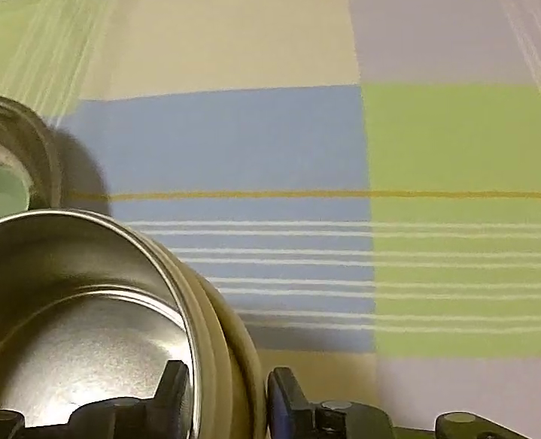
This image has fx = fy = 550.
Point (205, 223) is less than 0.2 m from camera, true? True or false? false
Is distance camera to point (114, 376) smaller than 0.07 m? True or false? false
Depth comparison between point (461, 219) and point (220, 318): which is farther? point (461, 219)
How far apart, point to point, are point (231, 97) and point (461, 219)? 0.142 m
